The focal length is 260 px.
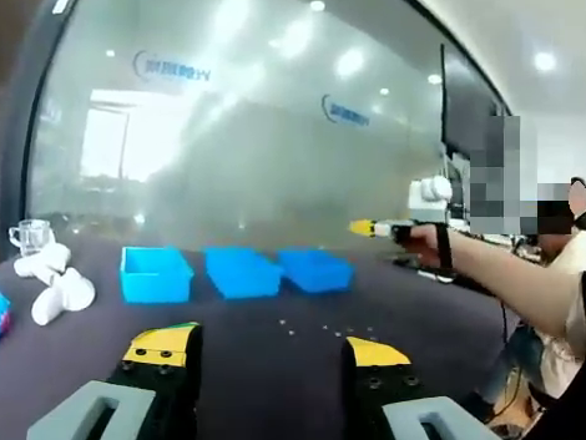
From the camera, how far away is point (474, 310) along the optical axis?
1.503ft

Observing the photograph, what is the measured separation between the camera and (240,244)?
32.09 inches

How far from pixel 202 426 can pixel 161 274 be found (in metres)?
0.26

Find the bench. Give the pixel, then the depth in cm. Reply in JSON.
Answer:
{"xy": [266, 303], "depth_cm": 44.8}

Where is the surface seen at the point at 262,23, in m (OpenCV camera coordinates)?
(-0.091, -0.675, 0.719)

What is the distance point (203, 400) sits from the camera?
19.4 cm

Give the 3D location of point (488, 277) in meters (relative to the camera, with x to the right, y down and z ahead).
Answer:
(0.302, 0.088, 0.319)

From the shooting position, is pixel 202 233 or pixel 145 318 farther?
pixel 202 233

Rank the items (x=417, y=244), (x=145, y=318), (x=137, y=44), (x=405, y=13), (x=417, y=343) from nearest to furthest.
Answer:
1. (x=145, y=318)
2. (x=417, y=343)
3. (x=417, y=244)
4. (x=137, y=44)
5. (x=405, y=13)

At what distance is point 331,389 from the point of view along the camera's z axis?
23.7 centimetres

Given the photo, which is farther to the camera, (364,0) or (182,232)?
(364,0)

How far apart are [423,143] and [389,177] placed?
35.2 cm

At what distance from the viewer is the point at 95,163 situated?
0.56 meters

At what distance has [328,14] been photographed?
84.3cm

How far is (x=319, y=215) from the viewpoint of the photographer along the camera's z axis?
0.95 m

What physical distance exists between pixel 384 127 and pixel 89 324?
46.79 inches

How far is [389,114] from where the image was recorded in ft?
3.52

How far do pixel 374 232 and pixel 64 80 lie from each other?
880mm
